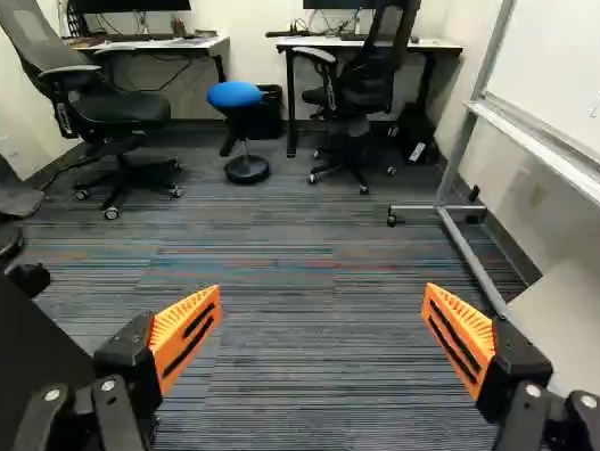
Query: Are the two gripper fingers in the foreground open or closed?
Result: They are open.
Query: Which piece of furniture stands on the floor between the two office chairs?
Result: A stool with a blue seat
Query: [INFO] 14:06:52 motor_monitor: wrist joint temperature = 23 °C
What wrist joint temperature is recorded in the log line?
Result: 23 °C
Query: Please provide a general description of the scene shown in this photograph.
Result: The photograph shows an office area with a dark striped carpet, two desks against the far wall, black office chairs and a stool with a blue seat. A wheeled whiteboard stands on the right. Two orange gripper fingers with black mounts extend into the foreground.
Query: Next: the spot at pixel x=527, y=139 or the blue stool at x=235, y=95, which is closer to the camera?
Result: The spot at pixel x=527, y=139
